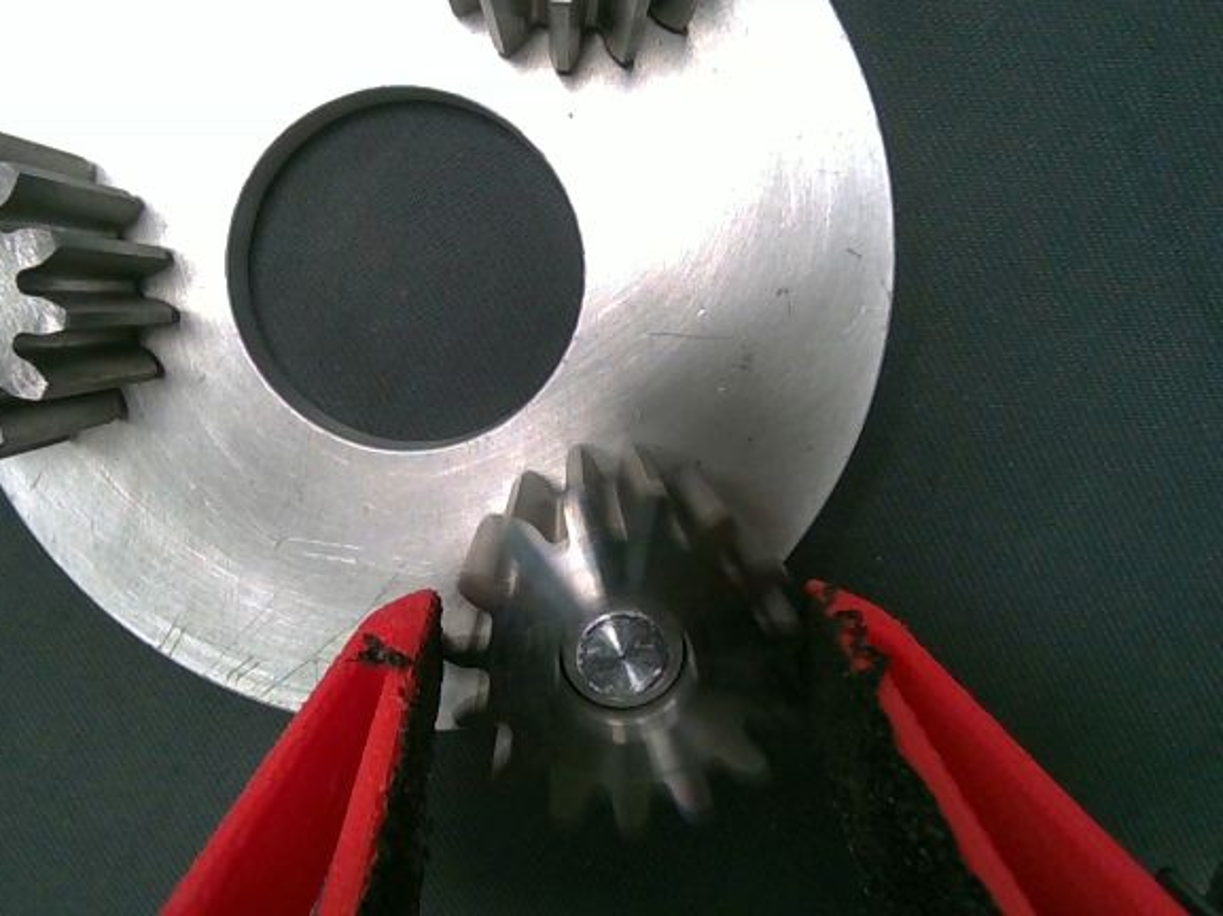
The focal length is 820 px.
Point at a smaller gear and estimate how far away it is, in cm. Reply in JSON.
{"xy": [636, 649], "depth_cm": 8.8}
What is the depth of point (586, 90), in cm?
11.1
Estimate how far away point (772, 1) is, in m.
0.108
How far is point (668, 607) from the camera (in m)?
0.088
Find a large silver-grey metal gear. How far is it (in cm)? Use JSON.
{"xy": [9, 312], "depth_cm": 9.1}
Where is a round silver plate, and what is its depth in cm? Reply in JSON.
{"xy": [155, 34], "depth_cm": 11.1}
